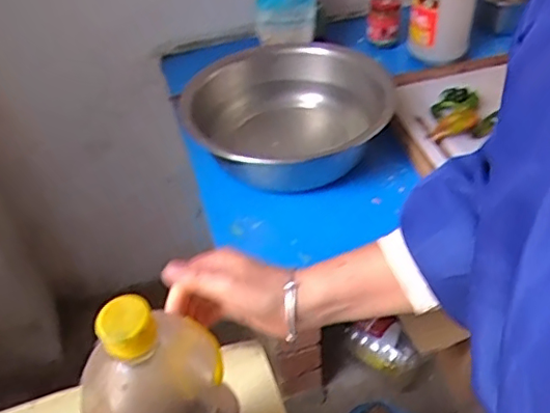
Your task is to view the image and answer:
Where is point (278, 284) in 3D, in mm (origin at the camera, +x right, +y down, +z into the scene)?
(3, 67, 506)

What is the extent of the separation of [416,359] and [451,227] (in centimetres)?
100.7

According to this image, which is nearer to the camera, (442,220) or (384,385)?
(442,220)

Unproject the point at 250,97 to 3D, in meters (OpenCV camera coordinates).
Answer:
(-0.043, -0.193, 1.037)

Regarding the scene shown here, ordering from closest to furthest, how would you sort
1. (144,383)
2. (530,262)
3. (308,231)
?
(530,262) < (144,383) < (308,231)

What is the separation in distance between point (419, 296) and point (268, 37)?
0.760 metres

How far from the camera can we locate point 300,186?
0.893 m

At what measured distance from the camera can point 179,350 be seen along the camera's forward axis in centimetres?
46.7

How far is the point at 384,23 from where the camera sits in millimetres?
1217

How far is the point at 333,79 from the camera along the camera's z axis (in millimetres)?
1010

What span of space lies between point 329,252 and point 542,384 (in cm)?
59.7

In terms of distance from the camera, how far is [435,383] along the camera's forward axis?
4.738 ft

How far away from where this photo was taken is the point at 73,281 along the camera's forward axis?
5.801ft

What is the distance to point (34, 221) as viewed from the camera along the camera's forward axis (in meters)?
1.488

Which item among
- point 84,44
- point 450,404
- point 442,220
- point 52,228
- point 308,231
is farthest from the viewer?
point 52,228

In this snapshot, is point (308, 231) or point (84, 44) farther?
point (308, 231)

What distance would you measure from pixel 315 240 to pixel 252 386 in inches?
10.16

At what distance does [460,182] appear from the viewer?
0.478 metres

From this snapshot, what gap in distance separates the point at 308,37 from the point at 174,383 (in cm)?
83.8

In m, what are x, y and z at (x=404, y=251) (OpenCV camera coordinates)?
(0.112, 0.039, 0.511)

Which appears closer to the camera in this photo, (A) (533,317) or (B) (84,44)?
(A) (533,317)

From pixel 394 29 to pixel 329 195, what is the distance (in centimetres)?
50.4

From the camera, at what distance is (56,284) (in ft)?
5.669
